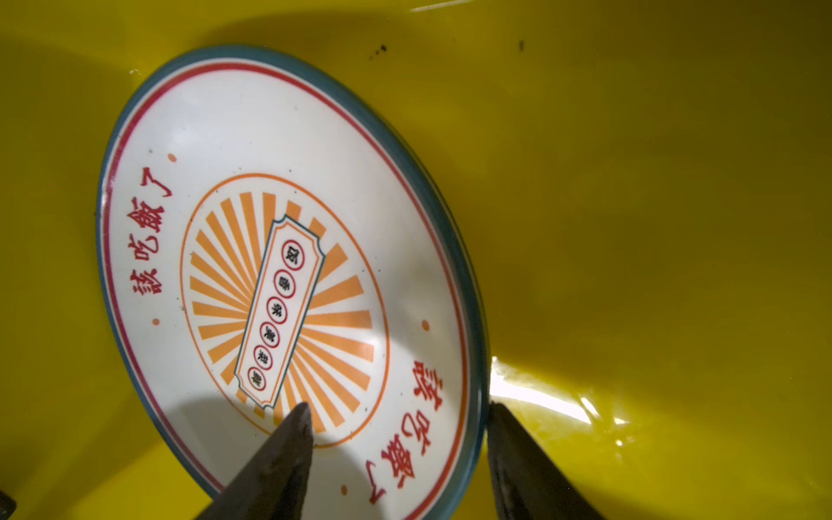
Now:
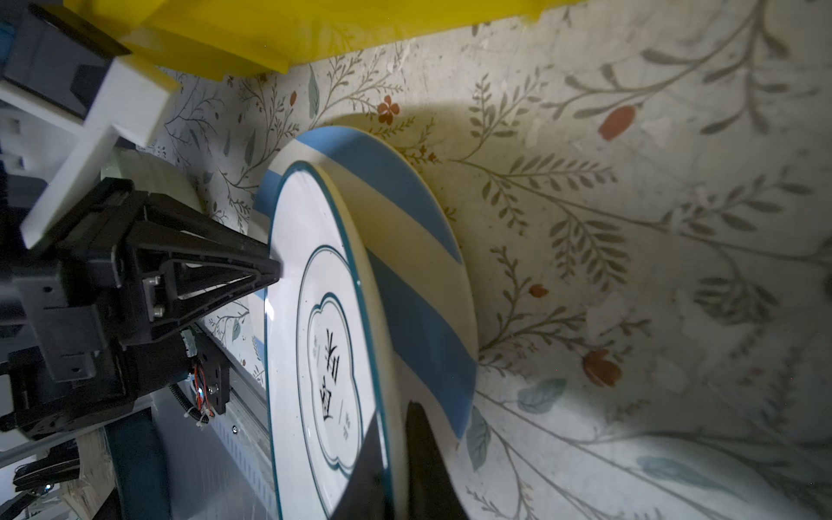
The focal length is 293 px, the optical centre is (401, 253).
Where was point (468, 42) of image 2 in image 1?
out of view
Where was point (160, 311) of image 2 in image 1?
out of view
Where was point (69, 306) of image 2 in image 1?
out of view
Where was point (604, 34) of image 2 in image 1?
out of view
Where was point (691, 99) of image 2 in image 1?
out of view
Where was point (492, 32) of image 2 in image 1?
out of view
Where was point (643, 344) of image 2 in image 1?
out of view
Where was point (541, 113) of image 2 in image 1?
out of view
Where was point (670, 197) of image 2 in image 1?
out of view
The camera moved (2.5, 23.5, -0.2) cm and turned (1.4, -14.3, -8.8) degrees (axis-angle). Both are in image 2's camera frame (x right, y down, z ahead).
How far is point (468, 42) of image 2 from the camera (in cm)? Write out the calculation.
In image 1: out of view, so can't triangulate
Estimated depth ≈ 12.4 cm
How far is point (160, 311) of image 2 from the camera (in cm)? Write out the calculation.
In image 1: out of view, so can't triangulate
Estimated depth ≈ 16.6 cm
